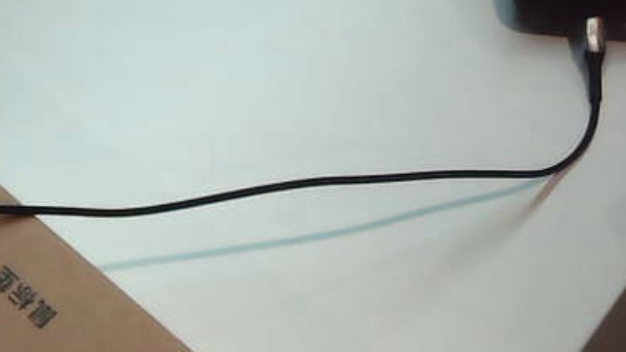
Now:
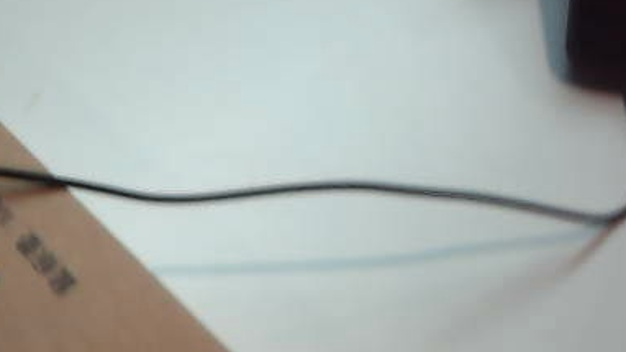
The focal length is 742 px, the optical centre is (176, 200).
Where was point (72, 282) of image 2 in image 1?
[51, 313]
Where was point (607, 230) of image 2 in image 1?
[557, 175]
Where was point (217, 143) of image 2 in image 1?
[176, 125]
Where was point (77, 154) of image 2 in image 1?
[38, 151]
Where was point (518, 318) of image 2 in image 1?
[475, 278]
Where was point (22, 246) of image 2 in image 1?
out of view
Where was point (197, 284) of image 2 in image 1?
[170, 275]
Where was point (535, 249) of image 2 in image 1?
[488, 207]
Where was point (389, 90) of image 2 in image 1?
[341, 52]
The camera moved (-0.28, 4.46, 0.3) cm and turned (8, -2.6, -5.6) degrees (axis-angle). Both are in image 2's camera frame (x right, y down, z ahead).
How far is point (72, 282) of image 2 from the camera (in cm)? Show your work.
Match in image 1: (51, 313)
Lens distortion: small
Without the rotation = (51, 313) rotated by (-8, 2.6, 5.6) degrees = (66, 409)
Shift in y = 409 - 282 = 127 px
Pixels from centre = 409 - 200 = 209 px
Depth = (focal length * move down - pixels from centre * move ahead) / shift = (742 * 4.46 - 209 * 0.3) / 127 = (3309.32 - 62.7) / 127 = 3246.62 / 127 = 25.6 cm
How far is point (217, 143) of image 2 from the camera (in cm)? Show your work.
Match in image 1: (176, 125)
Lens distortion: small
Without the rotation = (176, 125) rotated by (-8, 2.6, 5.6) degrees = (212, 231)
Shift in y = 231 - 143 = 88 px
Pixels from centre = 231 - 200 = 31 px
Depth = (focal length * move down - pixels from centre * move ahead) / shift = (742 * 4.46 - 31 * 0.3) / 88 = (3309.32 - 9.3) / 88 = 3300.02 / 88 = 37.5 cm
